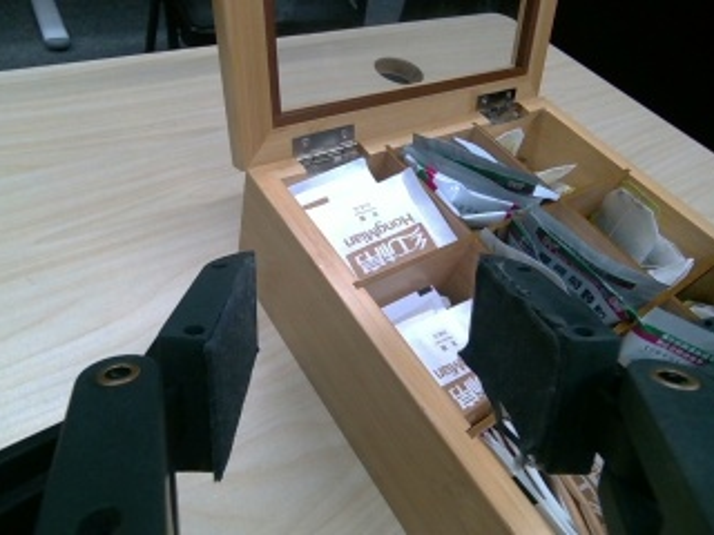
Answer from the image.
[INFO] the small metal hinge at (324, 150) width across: 2.0 centimetres
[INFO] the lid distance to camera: 27.3 centimetres
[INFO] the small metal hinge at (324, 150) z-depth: 25.0 centimetres
